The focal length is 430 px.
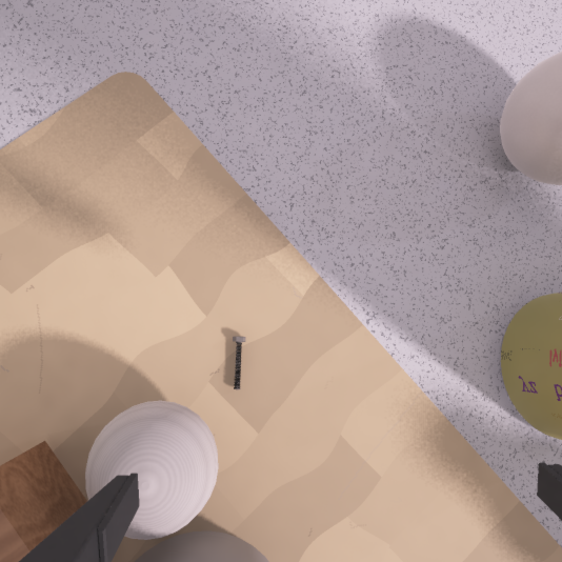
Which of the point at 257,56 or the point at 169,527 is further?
the point at 257,56

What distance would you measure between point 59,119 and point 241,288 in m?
0.103

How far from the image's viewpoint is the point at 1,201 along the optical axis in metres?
0.172

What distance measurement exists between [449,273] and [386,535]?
0.116 m

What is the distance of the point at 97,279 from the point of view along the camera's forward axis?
0.567 feet

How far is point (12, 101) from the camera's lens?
0.179 m

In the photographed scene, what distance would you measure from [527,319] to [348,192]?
0.095m

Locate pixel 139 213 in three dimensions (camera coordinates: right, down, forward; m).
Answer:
(-0.059, -0.028, 0.180)

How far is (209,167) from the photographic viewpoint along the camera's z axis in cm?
18.7

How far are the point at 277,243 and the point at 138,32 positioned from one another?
113 millimetres

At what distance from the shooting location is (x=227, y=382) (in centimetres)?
17.5

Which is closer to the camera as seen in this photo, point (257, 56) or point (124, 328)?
point (124, 328)

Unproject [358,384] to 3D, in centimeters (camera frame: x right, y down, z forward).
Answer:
(3.3, 4.4, 18.4)

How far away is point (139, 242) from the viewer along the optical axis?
0.178 meters

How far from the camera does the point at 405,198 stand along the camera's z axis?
201 mm

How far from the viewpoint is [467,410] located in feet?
0.625
